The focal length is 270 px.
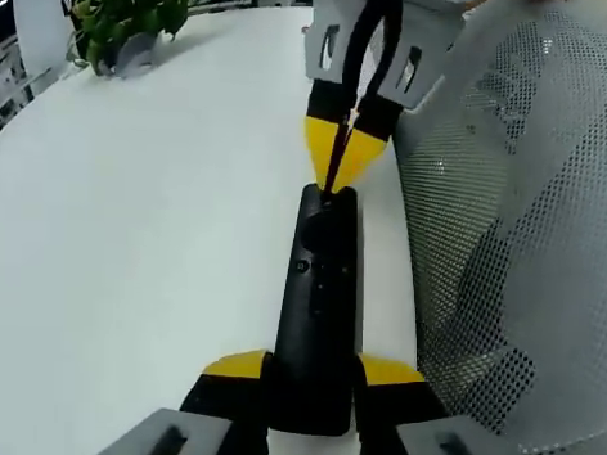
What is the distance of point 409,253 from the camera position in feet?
0.556

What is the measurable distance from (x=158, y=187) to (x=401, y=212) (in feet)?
0.637

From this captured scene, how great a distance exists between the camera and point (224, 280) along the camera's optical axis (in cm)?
15.6

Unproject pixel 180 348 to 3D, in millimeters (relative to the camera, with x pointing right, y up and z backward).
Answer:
(-68, -68, -130)

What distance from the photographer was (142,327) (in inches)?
5.28

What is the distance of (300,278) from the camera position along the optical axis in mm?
140

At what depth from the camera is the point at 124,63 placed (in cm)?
39.6

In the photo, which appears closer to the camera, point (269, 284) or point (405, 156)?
point (269, 284)

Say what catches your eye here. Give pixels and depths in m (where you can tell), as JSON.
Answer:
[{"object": "black remote control", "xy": [317, 300], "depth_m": 0.130}, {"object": "potted plant", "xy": [127, 7]}, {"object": "white worktop", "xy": [108, 248], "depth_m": 0.164}]

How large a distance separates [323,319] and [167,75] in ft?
1.505

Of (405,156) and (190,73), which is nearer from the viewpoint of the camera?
(405,156)

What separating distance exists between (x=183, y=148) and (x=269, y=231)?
0.434 ft

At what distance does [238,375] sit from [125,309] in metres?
0.105

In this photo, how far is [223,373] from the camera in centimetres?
8.5

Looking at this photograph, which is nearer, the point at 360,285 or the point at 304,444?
the point at 304,444

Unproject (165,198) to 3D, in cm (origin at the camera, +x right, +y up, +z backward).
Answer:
(-10.9, 2.2, -19.5)

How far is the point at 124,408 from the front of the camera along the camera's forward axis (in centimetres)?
10.3

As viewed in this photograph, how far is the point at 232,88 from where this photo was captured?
1.036 feet
